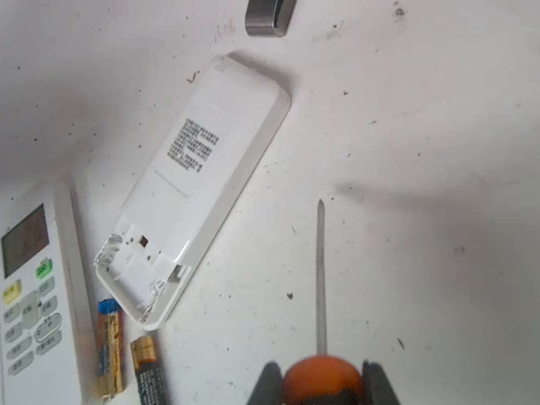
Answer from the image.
Compare the screwdriver and the thin shaft: which is nearer the fingertips?
Answer:
screwdriver
